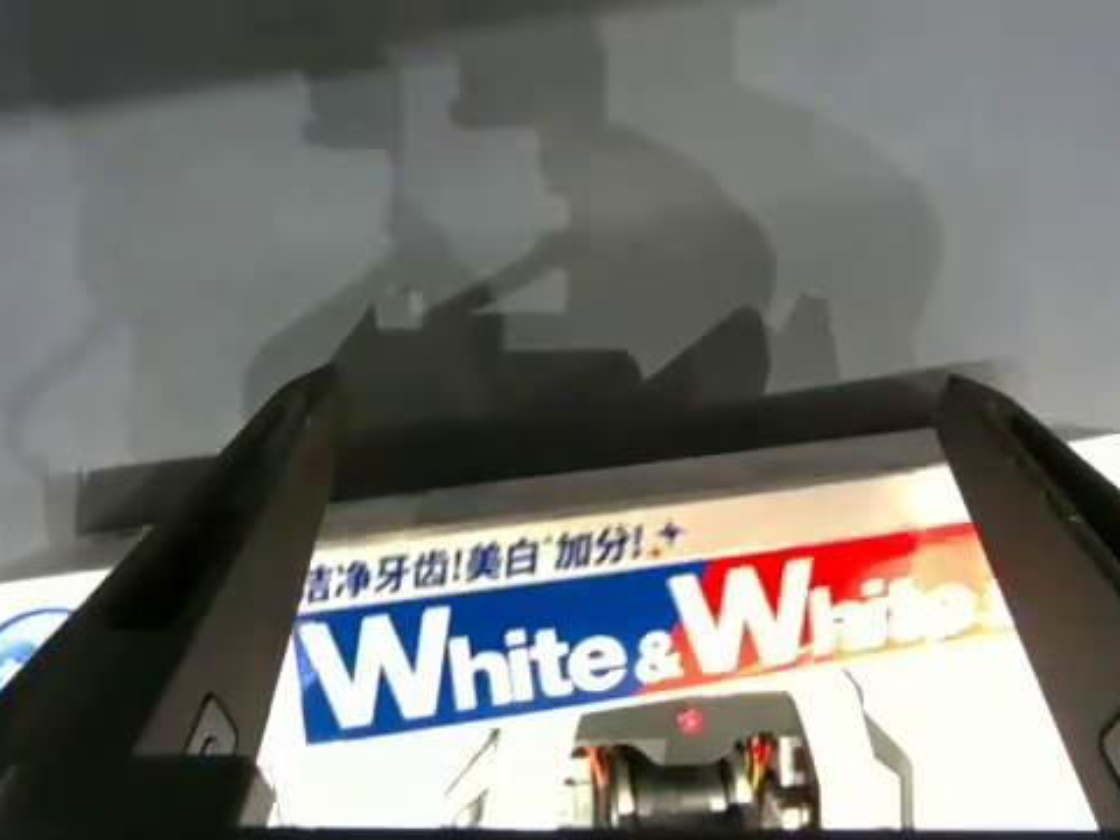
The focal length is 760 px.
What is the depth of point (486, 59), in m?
0.174
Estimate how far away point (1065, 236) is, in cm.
19.2
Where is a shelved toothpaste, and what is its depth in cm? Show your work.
Position in the image: (442, 661)
Edges: (640, 568), (658, 690)
Apparent size = √((658 − 640)² + (690 − 568)²) = 123 px
True size ≈ 2.5 cm
Depth = focal length × true size / apparent size = 760 × 2.5 / 123 = 15.4 cm
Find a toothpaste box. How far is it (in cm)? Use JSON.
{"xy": [675, 642], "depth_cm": 14.6}
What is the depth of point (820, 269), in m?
0.189
